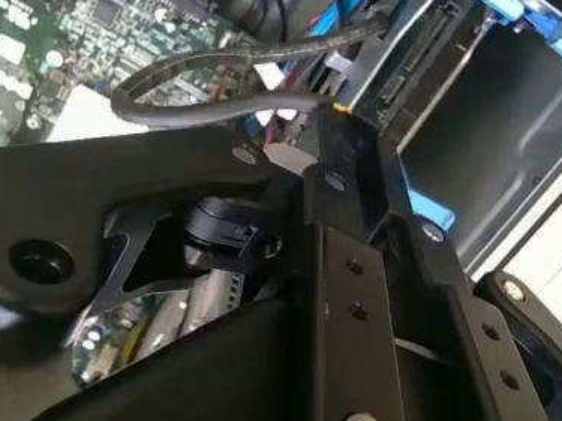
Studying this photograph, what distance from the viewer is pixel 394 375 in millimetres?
77

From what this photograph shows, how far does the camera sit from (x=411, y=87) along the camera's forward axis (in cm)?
19.6

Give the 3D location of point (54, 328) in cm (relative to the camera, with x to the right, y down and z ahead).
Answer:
(-2.6, 1.3, 7.0)

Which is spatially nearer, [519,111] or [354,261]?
[354,261]

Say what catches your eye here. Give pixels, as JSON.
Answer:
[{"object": "black wire", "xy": [234, 105]}]

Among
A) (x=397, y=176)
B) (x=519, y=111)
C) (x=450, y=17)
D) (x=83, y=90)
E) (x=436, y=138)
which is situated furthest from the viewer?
(x=83, y=90)

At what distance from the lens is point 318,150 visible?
13.8 centimetres

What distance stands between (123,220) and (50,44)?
0.890 ft

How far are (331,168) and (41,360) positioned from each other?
7.2cm

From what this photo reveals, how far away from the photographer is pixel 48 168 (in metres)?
0.09

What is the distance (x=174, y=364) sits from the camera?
0.07 m

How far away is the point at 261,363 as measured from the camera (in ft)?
0.26

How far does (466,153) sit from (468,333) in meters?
0.18

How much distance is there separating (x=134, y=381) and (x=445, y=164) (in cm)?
22.4

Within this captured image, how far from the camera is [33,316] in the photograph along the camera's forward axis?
0.07 metres

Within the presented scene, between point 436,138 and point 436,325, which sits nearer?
point 436,325

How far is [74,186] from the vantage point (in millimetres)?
85

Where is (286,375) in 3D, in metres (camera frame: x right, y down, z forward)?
(0.001, 0.022, 0.080)
